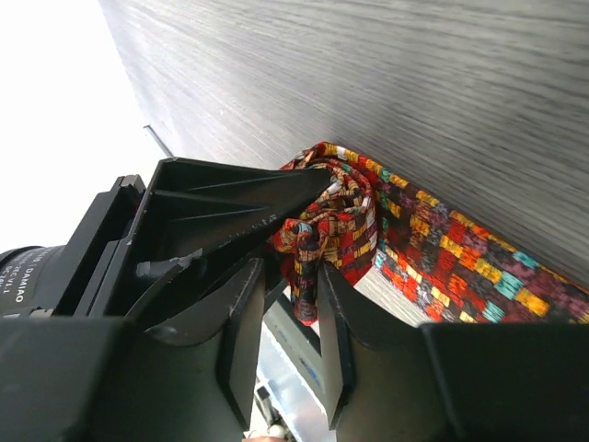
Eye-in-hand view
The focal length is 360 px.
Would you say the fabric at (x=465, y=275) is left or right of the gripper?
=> Right, judging by the image.
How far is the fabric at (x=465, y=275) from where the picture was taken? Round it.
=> Its depth is about 13 centimetres.
